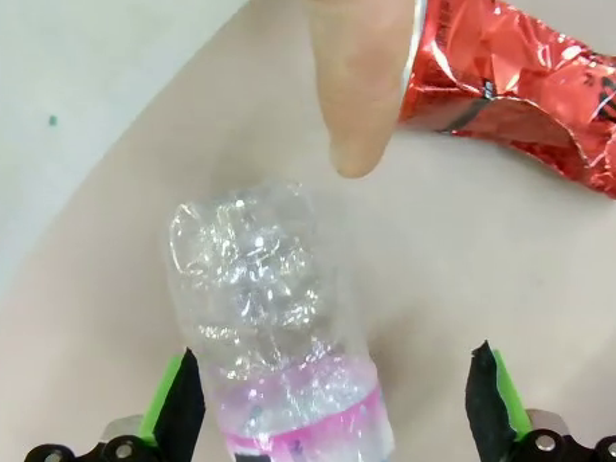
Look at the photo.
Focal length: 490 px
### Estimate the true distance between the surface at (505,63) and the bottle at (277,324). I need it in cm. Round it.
approx. 10 centimetres

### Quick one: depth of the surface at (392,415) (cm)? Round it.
approx. 19 centimetres

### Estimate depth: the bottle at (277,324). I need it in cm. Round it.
approx. 14 centimetres

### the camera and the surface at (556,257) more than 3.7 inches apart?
yes

